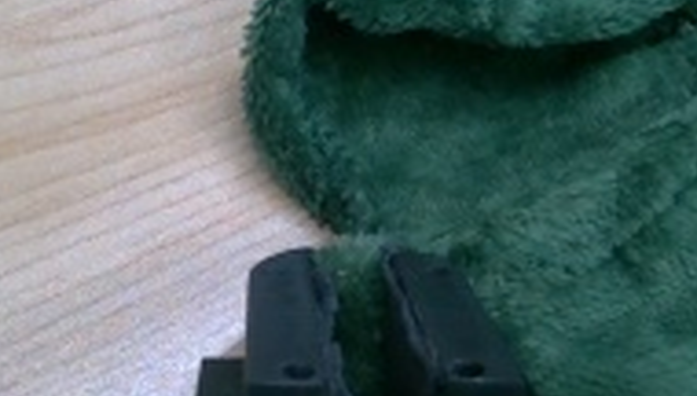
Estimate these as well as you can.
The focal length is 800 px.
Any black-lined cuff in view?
no
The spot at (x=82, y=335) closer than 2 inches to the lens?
no
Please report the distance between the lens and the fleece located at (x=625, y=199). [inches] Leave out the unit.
4
